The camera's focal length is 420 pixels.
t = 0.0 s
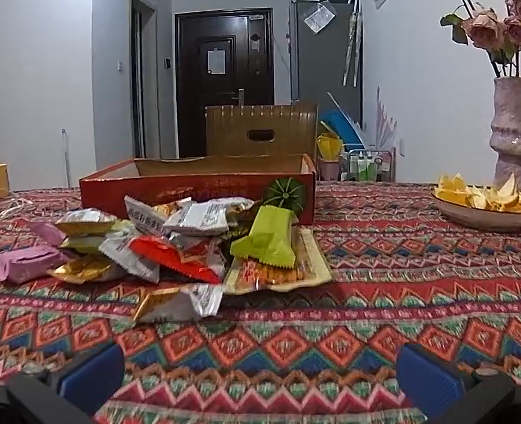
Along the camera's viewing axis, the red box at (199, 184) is 0.54m out.
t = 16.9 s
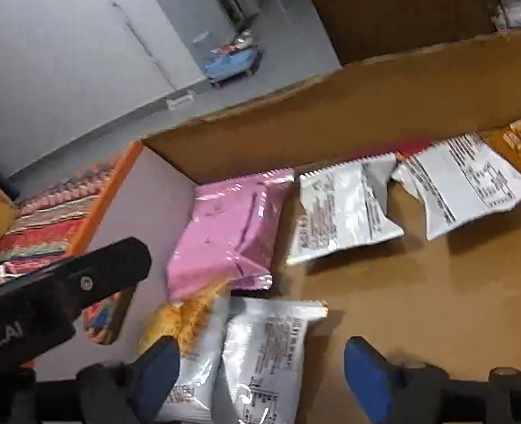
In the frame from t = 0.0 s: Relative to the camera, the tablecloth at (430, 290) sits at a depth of 0.34m.
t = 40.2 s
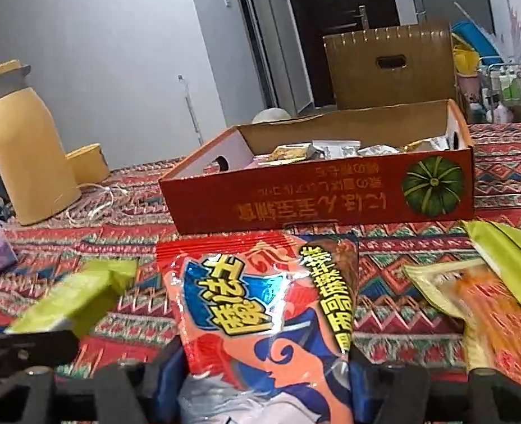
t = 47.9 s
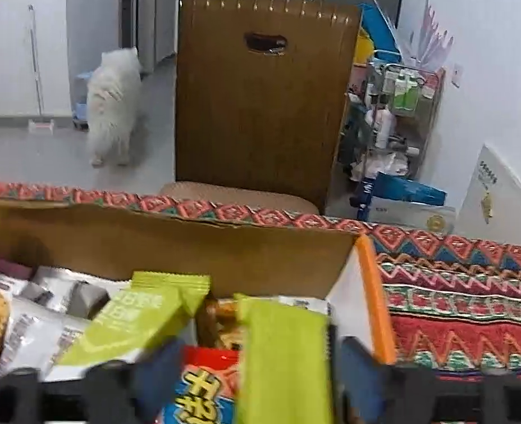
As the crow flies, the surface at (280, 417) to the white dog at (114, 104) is 1.91m.
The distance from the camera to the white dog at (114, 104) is 1.84m.
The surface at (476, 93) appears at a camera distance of 1.25m.
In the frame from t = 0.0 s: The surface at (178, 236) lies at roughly 0.39m from the camera.
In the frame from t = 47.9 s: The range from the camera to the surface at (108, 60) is 1.93m.
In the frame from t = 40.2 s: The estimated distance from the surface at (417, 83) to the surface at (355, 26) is 3.73m.
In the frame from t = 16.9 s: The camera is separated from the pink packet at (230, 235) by 0.24m.
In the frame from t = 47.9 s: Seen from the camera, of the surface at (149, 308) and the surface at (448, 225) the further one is the surface at (448, 225).
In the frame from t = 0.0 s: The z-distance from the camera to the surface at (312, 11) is 3.02m.
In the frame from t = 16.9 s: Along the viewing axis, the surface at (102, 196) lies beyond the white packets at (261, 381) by 0.07m.
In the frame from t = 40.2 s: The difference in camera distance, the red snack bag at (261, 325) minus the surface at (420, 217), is -0.26m.
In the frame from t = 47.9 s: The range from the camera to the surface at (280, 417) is 0.15m.
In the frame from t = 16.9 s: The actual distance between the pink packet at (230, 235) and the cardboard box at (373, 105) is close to 0.11m.
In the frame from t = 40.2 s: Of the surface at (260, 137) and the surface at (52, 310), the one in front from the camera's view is the surface at (52, 310).
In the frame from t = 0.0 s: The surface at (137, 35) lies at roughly 3.82m from the camera.
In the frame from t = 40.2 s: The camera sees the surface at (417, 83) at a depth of 1.14m.
